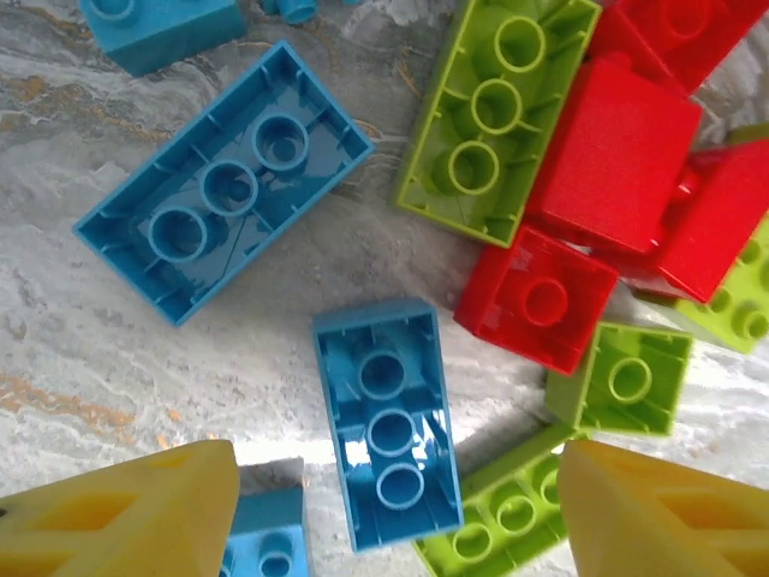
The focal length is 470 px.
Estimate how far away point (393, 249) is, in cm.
13.9
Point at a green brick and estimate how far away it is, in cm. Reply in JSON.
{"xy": [623, 390], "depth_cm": 13.8}
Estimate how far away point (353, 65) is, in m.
0.129
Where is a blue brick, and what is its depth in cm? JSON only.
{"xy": [276, 143], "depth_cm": 12.1}
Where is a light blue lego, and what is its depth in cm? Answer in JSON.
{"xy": [145, 35], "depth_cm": 10.4}
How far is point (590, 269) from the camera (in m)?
0.127
